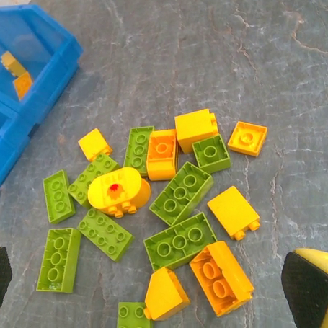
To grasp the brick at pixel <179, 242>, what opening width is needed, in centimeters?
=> 3.5 cm
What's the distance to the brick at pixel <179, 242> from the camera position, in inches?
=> 10.5 in
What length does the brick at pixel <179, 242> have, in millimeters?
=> 64 mm
